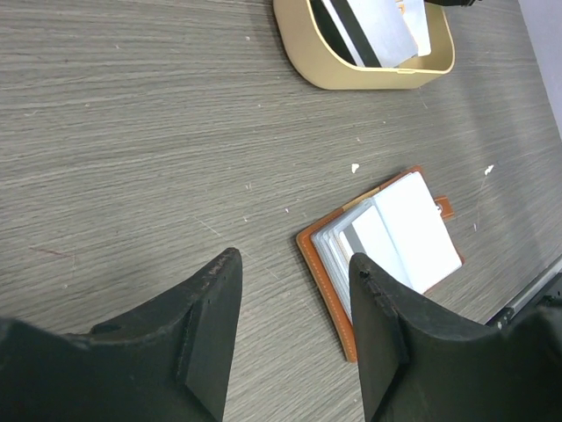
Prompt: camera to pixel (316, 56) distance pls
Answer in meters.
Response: Pixel (316, 56) sits about 0.273 meters away.

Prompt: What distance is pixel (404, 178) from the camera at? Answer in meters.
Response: 0.327 meters or so.

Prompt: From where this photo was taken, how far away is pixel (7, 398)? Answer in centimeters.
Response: Maybe 3.5 centimeters.

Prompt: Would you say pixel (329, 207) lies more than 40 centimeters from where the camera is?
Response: Nope

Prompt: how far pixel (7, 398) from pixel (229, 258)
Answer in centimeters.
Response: Looks like 9.5 centimeters.

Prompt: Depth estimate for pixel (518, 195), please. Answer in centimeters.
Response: Roughly 48.2 centimeters from the viewpoint.

